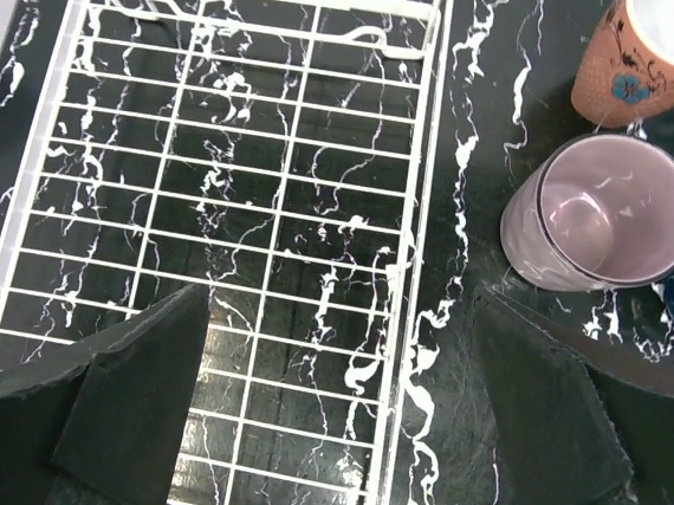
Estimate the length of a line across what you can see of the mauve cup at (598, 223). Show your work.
Actual size ≈ 8.7 cm
Opposite edges: (592, 135), (604, 288)
Size in the image = √((604 - 592)² + (288 - 135)²) = 153 px
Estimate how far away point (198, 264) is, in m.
0.344
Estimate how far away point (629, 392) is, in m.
0.067
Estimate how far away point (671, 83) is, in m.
0.265
